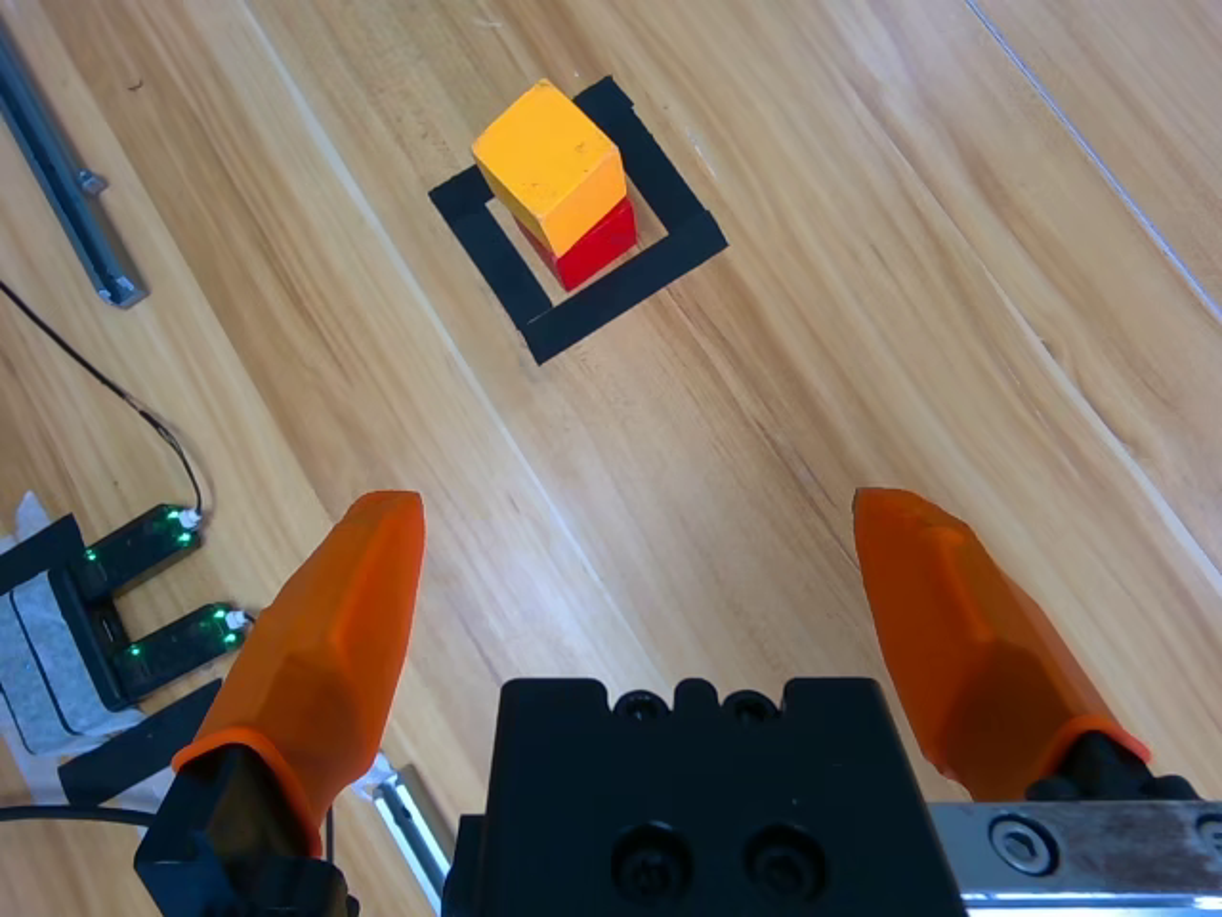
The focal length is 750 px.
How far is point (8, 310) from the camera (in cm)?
37.0
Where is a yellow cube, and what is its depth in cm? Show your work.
Position in the image: (545, 157)
Endpoints: (503, 113), (599, 219)
Span in the image = √((599 − 503)² + (219 − 113)²) = 143 px
Physical span ≈ 5.2 cm
Depth = focal length × physical span / span in the image = 750 × 5.2 / 143 = 27.3 cm
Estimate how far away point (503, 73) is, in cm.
35.8
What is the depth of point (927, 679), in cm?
11.6
